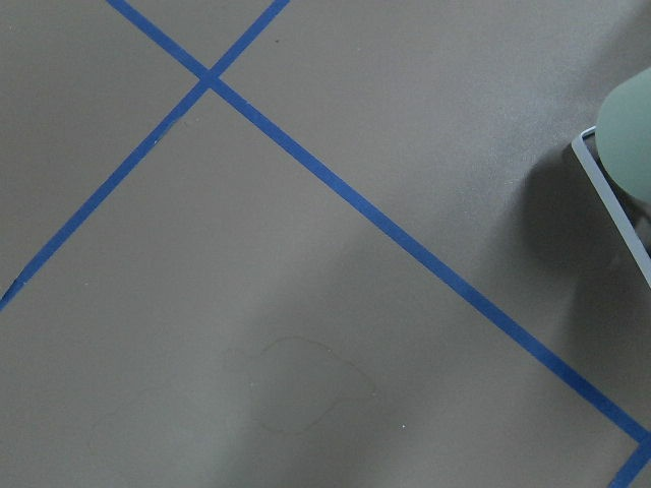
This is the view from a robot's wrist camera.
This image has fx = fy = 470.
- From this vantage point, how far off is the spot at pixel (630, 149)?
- 0.251 m
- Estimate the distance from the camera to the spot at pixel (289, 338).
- 0.329 m
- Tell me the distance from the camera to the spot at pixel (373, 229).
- 0.335 m
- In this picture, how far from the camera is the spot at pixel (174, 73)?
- 0.366 m
